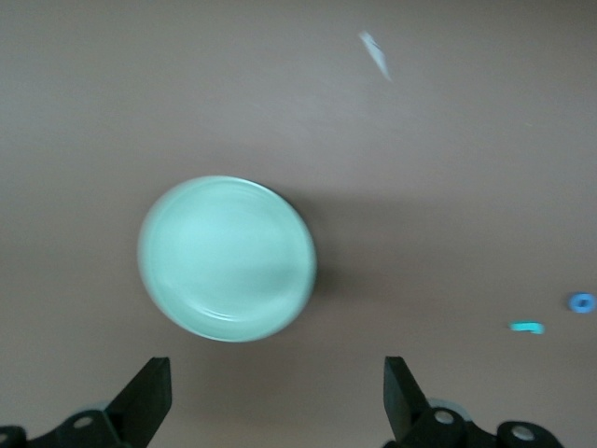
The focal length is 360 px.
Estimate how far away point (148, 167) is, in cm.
42.7
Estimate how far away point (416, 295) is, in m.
0.443
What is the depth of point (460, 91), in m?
0.393
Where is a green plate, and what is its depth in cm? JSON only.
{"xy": [227, 251], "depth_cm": 43.9}
